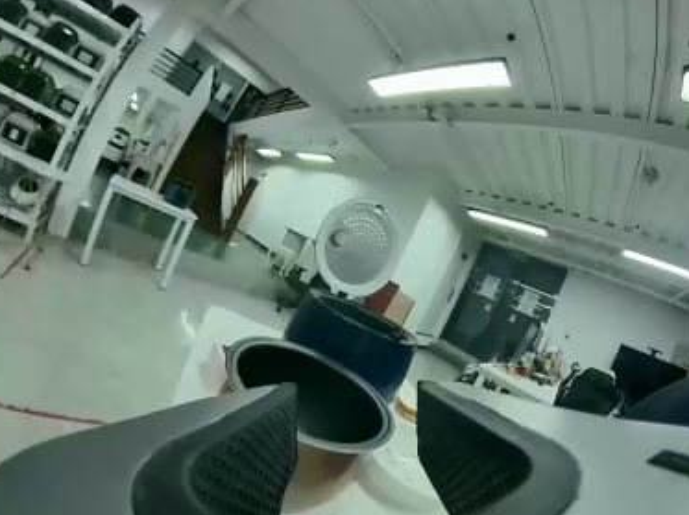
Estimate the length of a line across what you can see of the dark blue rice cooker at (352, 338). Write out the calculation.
Real size: about 25.5 cm
Opposite edges: (300, 306), (407, 372)
Size in pixels = sqrt((407 - 300)^2 + (372 - 306)^2) = 126 px
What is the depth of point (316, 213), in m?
4.966
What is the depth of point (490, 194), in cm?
403.9
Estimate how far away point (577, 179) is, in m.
2.539
